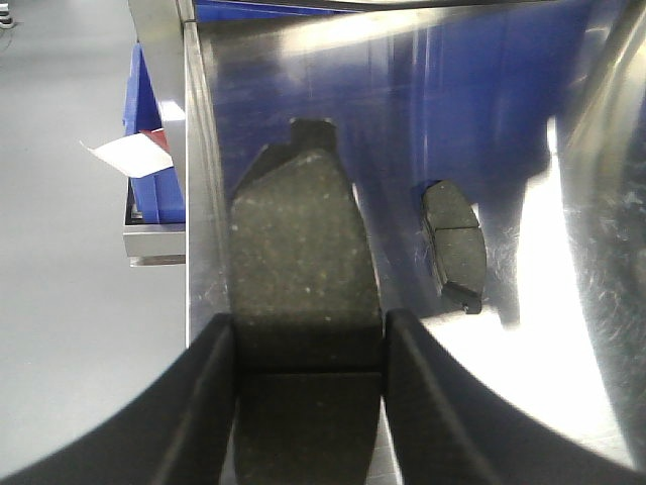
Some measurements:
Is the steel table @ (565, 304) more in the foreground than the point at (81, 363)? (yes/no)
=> yes
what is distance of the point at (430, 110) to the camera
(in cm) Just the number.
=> 45.7
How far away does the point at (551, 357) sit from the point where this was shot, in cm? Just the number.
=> 31.0
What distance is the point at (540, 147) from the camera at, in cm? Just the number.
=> 42.8
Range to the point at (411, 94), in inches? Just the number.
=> 18.6
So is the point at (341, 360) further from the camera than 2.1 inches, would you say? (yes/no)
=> yes
